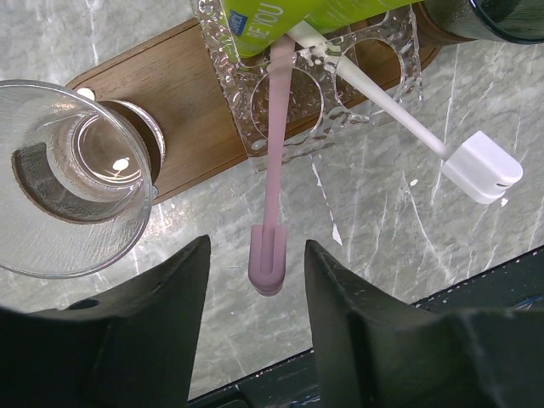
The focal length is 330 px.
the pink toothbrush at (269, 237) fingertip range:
13mm
